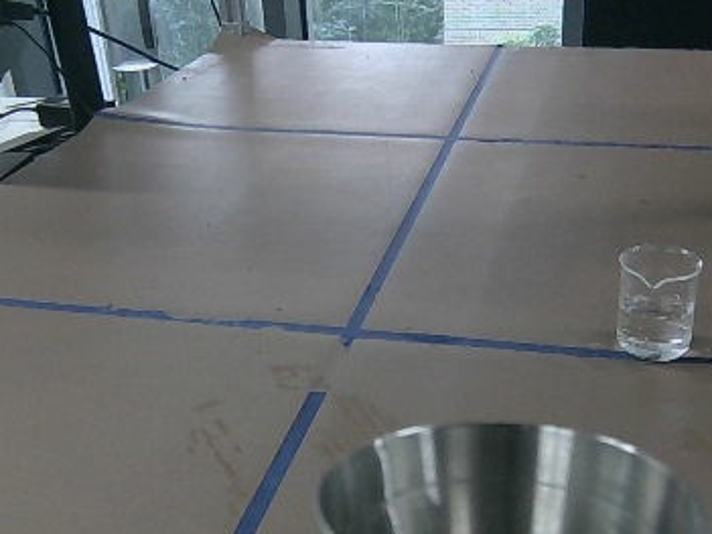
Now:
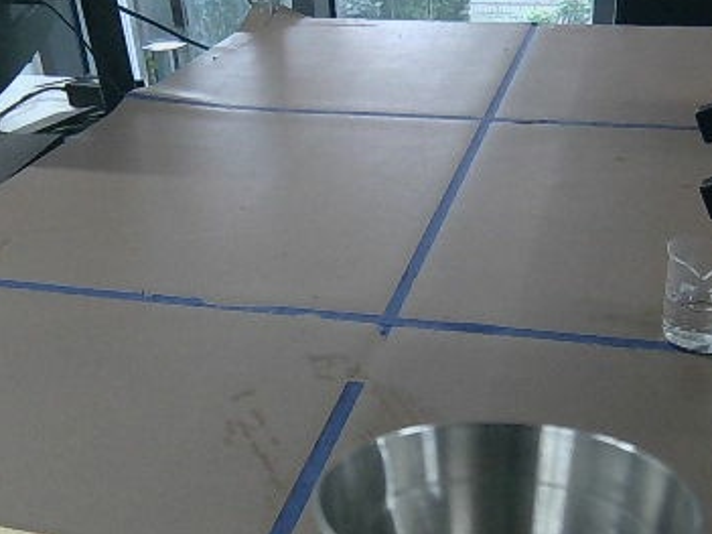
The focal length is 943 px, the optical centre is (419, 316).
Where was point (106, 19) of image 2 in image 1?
[76, 40]
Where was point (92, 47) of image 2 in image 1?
[62, 68]
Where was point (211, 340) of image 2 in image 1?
[177, 352]
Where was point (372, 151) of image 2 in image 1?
[338, 169]
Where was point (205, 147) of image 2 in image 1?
[174, 165]
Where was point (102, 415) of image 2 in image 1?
[67, 425]
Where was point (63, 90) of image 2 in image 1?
[34, 110]
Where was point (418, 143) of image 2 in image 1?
[384, 161]
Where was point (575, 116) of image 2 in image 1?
[537, 135]
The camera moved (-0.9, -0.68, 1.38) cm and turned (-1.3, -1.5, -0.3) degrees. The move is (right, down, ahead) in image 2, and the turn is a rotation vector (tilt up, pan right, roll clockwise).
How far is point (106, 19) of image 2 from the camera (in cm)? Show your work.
Match in image 1: (76, 40)
Lens distortion: small
Without the rotation = (76, 40) rotated by (1.3, 1.5, 0.3) degrees = (103, 18)
Disparity in x = 103 - 106 = -3 px, too small to triangulate
Depth ~ 109.5 cm
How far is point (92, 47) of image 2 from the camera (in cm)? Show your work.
Match in image 1: (62, 68)
Lens distortion: small
Without the rotation = (62, 68) rotated by (1.3, 1.5, 0.3) degrees = (89, 46)
Disparity in x = 89 - 92 = -3 px, too small to triangulate
Depth ~ 110.7 cm
